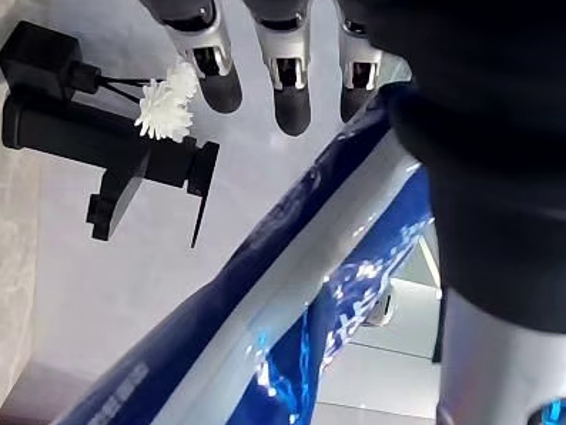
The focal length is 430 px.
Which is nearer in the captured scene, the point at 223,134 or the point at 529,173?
the point at 529,173

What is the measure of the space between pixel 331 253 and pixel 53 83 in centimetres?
36.1

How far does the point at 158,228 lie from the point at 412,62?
53.4 cm

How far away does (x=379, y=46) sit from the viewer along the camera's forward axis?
0.070 meters

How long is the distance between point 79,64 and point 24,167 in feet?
0.395

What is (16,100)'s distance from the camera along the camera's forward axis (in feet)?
1.254

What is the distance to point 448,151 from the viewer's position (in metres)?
0.059

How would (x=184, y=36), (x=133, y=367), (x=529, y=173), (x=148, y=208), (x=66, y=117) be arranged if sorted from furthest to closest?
(x=148, y=208)
(x=66, y=117)
(x=184, y=36)
(x=133, y=367)
(x=529, y=173)

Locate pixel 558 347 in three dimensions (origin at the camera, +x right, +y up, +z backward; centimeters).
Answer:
(4.2, -2.1, -6.2)

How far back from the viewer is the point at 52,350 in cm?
68.8

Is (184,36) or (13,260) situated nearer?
(184,36)

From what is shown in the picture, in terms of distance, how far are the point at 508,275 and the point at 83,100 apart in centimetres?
44.1

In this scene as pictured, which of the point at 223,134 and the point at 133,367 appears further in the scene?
the point at 223,134

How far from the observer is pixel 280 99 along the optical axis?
0.187m

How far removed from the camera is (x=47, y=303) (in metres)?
0.628

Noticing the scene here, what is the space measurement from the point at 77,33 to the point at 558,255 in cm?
46.6

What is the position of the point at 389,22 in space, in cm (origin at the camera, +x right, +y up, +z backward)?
(1.6, 2.9, -6.2)

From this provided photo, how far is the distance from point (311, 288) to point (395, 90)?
52mm

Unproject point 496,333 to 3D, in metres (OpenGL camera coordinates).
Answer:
(0.034, -0.019, -0.066)

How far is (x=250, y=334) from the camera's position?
0.083 m

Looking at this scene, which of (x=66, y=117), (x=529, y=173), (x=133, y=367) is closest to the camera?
(x=529, y=173)

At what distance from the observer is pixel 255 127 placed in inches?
19.28

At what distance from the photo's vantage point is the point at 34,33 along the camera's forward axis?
0.369m
